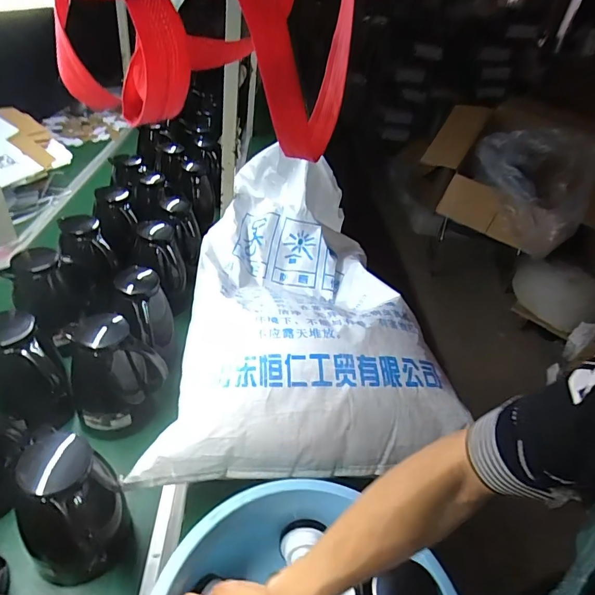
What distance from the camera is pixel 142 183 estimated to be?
1.100 m

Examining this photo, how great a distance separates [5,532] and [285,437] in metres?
0.433

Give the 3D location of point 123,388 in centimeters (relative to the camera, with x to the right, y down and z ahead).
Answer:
(-31.5, 16.4, 74.6)

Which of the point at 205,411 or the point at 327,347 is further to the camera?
the point at 327,347

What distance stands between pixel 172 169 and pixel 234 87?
1.979 feet

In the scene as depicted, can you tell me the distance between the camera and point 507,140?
2.256m

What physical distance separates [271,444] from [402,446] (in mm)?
211

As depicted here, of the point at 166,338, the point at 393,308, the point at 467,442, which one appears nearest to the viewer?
the point at 467,442

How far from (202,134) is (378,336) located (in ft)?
3.585

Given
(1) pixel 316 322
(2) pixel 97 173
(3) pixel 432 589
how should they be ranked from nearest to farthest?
(3) pixel 432 589 < (1) pixel 316 322 < (2) pixel 97 173

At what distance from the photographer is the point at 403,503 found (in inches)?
15.00

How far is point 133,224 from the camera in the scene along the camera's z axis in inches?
40.14

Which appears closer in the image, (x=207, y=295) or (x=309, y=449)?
(x=309, y=449)

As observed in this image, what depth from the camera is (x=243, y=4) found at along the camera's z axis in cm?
20.8

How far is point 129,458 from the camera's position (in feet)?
2.478

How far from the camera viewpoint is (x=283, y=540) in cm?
59.8

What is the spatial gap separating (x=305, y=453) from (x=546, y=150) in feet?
8.075

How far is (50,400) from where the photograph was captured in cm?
70.7

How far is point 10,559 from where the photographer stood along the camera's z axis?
0.585 m

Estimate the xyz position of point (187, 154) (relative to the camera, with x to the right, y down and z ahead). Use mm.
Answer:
(-358, -466, 1343)

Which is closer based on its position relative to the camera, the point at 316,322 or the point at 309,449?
the point at 309,449

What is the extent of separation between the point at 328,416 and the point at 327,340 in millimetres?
118

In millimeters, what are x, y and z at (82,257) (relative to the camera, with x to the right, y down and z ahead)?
(-461, -87, 887)
